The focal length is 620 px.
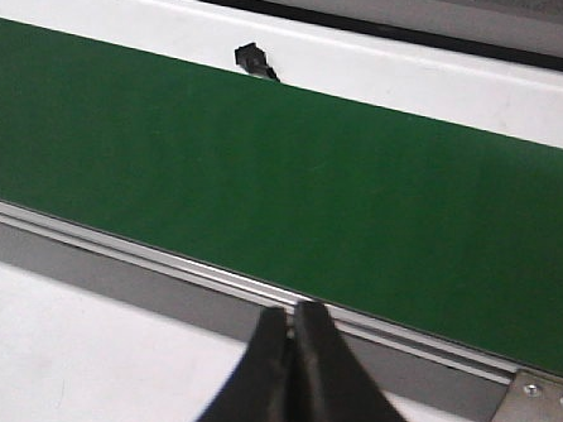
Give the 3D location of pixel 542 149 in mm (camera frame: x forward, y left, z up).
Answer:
(367, -154, 36)

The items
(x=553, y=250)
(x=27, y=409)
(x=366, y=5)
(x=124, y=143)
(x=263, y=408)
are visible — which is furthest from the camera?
(x=366, y=5)

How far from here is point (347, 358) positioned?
3.66 inches

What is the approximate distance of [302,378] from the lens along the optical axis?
0.298 feet

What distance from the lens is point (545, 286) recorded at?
12.13 inches

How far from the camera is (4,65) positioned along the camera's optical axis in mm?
429

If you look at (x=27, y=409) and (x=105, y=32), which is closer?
(x=27, y=409)

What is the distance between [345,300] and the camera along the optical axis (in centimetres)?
30.5

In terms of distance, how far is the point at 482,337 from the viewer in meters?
0.291

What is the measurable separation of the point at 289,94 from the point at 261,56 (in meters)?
0.154

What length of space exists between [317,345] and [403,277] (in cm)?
22.4

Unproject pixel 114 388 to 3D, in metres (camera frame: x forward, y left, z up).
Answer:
(0.354, 0.093, -0.098)

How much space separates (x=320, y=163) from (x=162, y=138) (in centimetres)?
9.8

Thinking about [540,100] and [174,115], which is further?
[540,100]

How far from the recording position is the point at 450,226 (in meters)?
0.332

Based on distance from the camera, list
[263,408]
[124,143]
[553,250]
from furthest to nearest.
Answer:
[124,143] → [553,250] → [263,408]

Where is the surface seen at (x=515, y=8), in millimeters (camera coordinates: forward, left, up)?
(489, -187, 162)

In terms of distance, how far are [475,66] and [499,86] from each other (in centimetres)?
3.1

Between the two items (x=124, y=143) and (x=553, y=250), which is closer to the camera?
(x=553, y=250)

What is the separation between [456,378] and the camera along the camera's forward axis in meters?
0.313

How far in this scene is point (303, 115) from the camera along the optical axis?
389mm

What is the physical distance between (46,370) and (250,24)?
36.1 centimetres

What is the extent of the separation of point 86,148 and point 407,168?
0.626ft
